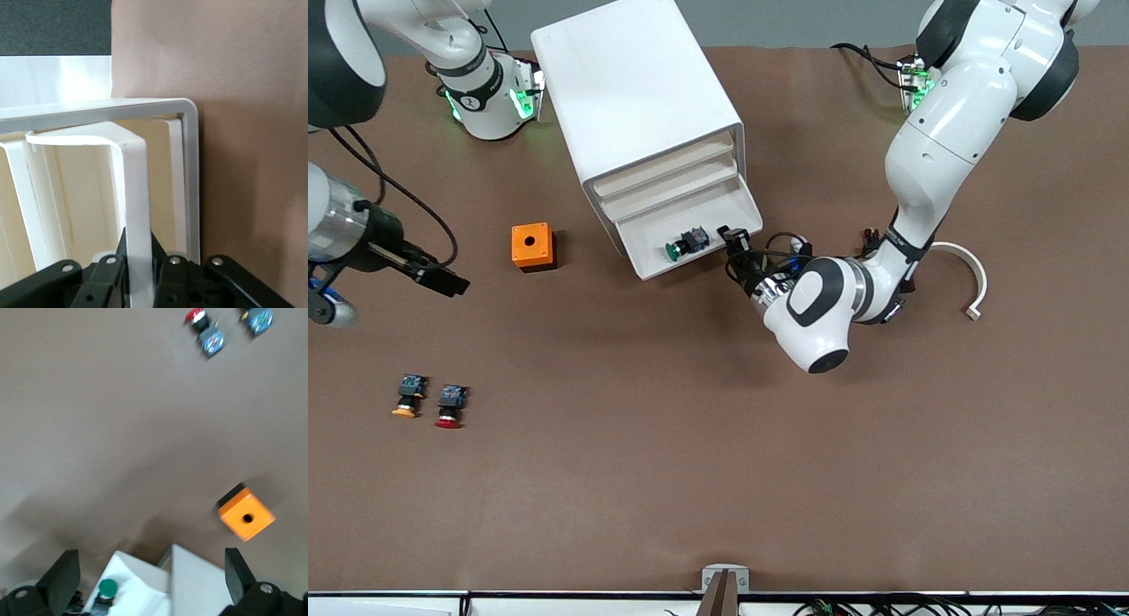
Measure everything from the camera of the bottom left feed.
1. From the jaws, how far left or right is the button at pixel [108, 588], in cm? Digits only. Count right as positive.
-10.8
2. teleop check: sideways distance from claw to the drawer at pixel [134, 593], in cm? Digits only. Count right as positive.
-5.6
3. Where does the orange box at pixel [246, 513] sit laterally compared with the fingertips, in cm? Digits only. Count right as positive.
+16.4
